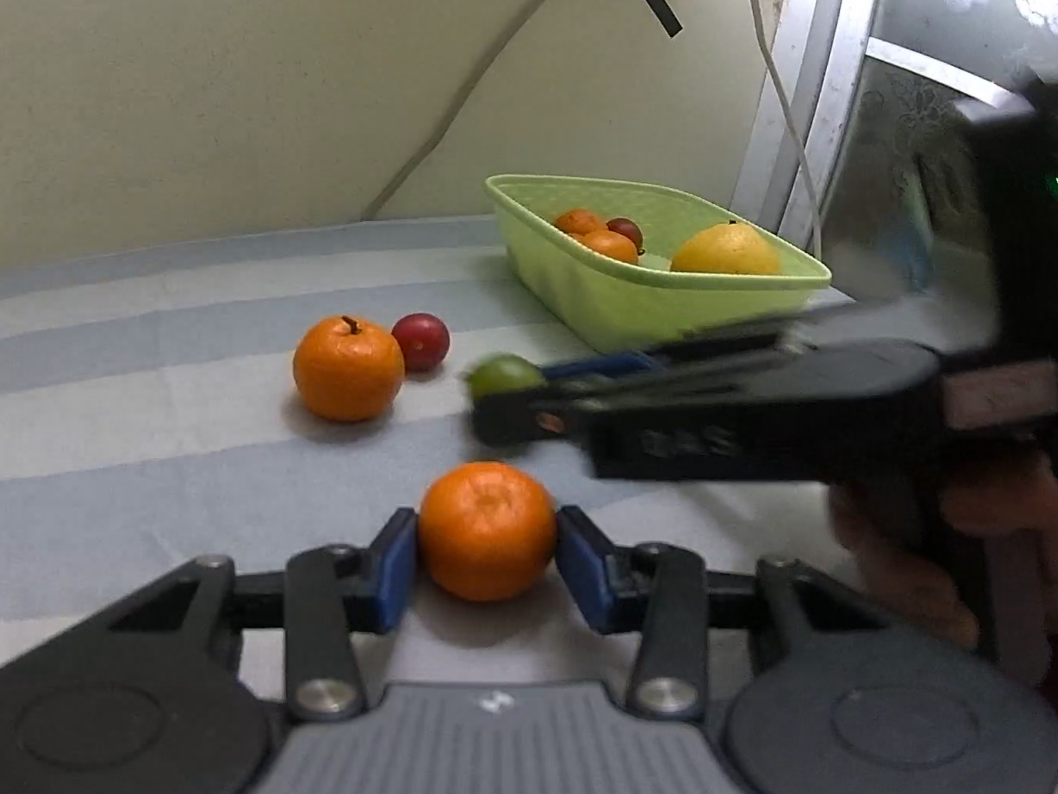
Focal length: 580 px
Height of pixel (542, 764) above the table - 7.9 cm.
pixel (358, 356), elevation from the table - 2.9 cm.
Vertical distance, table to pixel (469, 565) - 2.6 cm.
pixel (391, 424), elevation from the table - 0.0 cm.
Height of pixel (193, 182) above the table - 3.9 cm.
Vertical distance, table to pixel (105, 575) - 0.0 cm.
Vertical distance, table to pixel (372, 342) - 3.2 cm.
